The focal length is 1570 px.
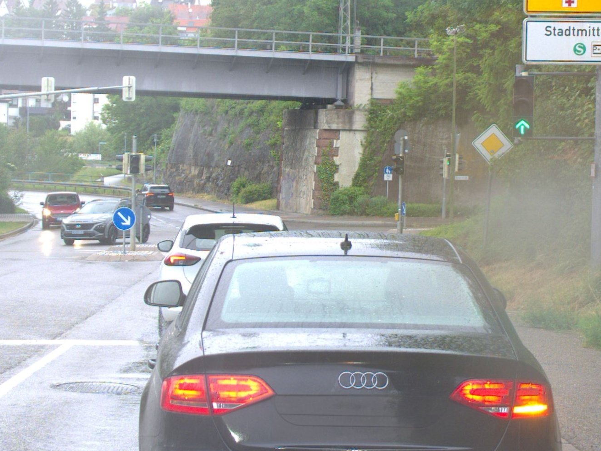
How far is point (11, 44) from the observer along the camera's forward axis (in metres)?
76.8

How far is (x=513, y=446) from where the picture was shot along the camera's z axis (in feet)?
18.9

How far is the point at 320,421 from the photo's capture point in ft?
19.2

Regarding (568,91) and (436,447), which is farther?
(568,91)

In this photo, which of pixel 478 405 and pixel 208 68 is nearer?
pixel 478 405

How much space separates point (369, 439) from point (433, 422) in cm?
25

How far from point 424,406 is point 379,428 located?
194mm

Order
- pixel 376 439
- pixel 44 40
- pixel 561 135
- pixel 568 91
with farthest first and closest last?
pixel 44 40, pixel 568 91, pixel 561 135, pixel 376 439

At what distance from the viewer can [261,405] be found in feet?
19.5

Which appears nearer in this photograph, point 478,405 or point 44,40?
point 478,405

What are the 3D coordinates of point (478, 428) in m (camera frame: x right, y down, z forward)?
(0.66, 0.75, 5.83)

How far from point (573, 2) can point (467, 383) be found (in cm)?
1546

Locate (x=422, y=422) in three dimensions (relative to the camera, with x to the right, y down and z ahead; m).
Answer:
(0.45, 0.72, 5.78)

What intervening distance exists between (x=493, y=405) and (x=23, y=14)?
237 feet

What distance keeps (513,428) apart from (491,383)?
0.70 ft

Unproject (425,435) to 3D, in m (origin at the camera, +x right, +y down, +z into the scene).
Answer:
(0.46, 0.77, 5.80)

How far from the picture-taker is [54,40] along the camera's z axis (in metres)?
76.2

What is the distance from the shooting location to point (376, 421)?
5768mm

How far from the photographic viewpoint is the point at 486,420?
586 centimetres

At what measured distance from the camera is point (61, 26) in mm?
76352

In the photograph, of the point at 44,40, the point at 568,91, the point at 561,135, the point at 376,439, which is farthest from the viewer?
the point at 44,40

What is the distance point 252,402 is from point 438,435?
70cm

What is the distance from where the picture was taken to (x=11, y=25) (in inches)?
2982
